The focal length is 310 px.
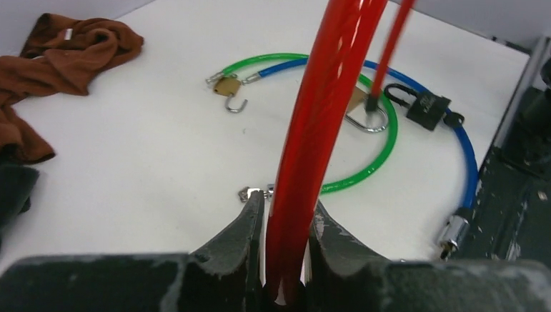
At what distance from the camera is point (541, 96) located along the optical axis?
0.428 meters

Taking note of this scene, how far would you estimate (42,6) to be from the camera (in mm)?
553

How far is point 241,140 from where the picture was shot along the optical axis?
17.80 inches

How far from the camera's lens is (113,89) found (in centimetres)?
50.9

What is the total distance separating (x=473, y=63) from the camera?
1.860ft

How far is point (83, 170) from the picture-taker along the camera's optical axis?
1.373 feet

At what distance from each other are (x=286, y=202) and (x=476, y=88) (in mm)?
577

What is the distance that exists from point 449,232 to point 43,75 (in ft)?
2.022

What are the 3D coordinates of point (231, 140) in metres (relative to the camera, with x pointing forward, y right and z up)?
(0.452, -0.062, 0.023)

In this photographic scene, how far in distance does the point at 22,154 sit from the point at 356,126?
453 mm

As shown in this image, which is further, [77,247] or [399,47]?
[399,47]

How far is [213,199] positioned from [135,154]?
0.439ft

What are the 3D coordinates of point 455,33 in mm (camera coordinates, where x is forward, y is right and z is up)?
(621, 376, 255)

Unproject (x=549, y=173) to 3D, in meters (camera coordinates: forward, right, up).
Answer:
(0.414, 0.388, -0.024)

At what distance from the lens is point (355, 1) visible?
2.57 inches

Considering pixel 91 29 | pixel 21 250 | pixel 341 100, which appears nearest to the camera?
pixel 341 100

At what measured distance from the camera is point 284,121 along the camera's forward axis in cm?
47.4

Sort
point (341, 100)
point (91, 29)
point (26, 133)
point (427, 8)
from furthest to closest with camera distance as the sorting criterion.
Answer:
point (427, 8)
point (91, 29)
point (26, 133)
point (341, 100)

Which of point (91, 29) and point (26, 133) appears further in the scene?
point (91, 29)

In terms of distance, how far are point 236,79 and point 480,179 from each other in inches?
15.72

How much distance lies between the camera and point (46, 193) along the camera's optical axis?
1.309 feet

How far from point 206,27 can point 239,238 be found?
61.1 cm

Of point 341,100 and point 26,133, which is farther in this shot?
point 26,133
